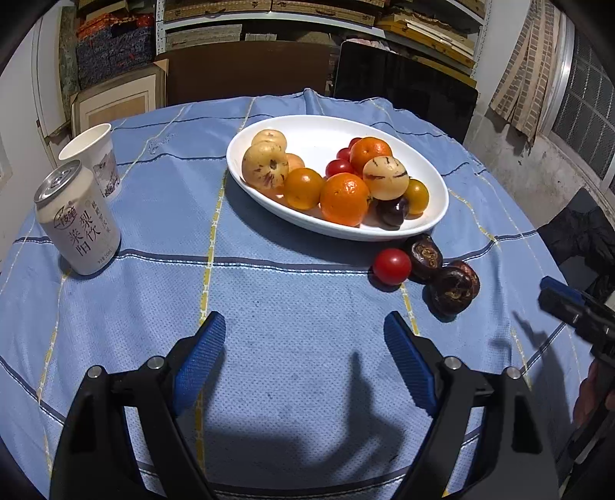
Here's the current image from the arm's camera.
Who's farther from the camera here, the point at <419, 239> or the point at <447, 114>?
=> The point at <447, 114>.
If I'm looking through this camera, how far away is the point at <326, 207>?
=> 183 millimetres.
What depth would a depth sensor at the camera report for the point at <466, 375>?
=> 60 millimetres.
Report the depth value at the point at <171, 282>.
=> 162 millimetres.
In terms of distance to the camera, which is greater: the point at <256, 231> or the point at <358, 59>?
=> The point at <358, 59>.
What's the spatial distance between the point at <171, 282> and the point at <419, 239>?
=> 212 millimetres.
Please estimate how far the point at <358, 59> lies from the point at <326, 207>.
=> 1163 millimetres.
